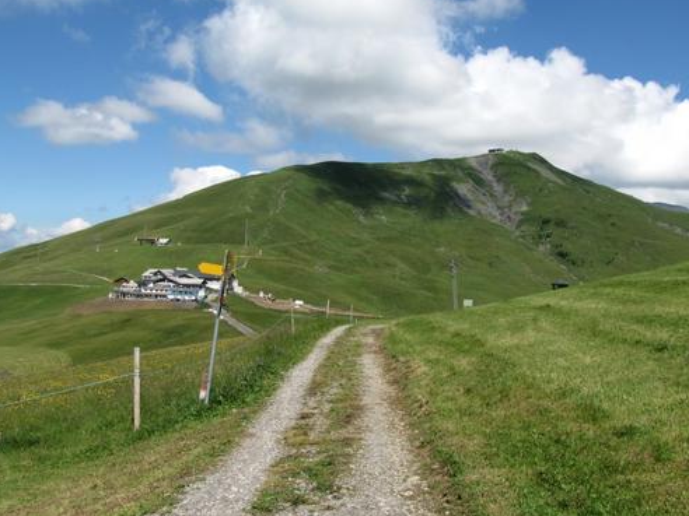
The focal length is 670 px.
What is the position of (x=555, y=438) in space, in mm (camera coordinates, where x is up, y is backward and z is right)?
(-4356, -16216, 5088)

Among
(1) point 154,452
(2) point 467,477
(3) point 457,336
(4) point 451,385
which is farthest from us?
(3) point 457,336

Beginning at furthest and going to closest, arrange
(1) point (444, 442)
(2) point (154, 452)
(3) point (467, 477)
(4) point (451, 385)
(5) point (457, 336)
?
(5) point (457, 336) > (4) point (451, 385) > (2) point (154, 452) > (1) point (444, 442) > (3) point (467, 477)

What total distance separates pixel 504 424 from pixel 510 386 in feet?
14.0

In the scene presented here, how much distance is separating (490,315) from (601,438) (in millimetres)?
29613

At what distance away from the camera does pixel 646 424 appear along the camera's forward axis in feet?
50.9

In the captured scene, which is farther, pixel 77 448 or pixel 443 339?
pixel 443 339

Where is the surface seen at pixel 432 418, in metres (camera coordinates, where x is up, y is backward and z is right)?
(-4.90, -20.64, 2.68)

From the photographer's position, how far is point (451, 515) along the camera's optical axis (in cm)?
1264

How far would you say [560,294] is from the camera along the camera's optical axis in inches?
1892

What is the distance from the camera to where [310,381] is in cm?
3118

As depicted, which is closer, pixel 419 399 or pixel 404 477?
pixel 404 477

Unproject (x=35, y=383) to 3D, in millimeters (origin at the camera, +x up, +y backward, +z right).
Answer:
(-8172, -45175, -20032)

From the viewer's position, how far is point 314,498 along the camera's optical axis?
14.3 m

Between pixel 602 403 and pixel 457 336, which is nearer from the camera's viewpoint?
pixel 602 403

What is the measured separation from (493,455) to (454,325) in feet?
95.7

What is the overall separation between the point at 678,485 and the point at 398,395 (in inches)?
576

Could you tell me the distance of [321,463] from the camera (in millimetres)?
16916

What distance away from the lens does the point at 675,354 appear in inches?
856

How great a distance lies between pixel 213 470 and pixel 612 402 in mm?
10477

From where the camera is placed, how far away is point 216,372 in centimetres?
3215

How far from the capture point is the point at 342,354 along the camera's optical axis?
41525 mm

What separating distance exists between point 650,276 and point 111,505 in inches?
1552
